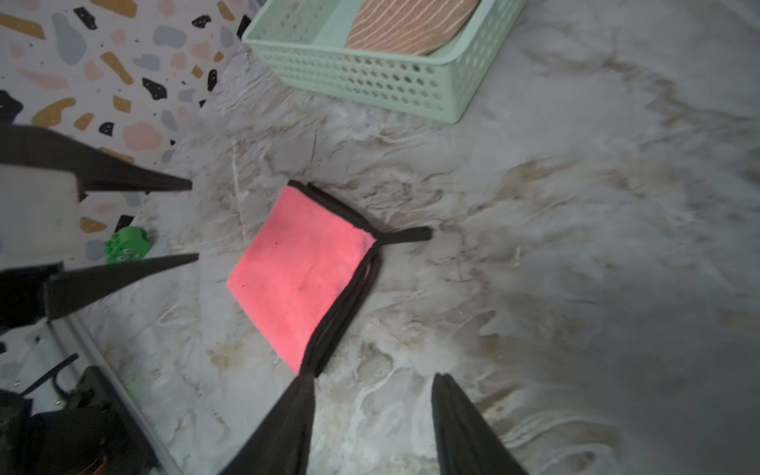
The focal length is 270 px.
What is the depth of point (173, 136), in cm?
57.0
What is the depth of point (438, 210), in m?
0.26
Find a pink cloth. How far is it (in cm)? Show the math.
Location: (291, 274)
Endpoints: (259, 330), (331, 213)
Span in the image = √((331 − 259)² + (330 − 213)²) = 137 px
Actual span ≈ 13.9 cm
Depth = focal length × actual span / span in the image = 270 × 13.9 / 137 = 27.4 cm
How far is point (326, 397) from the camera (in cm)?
24.2
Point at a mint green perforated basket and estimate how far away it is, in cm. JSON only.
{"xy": [426, 86], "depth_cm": 25.5}
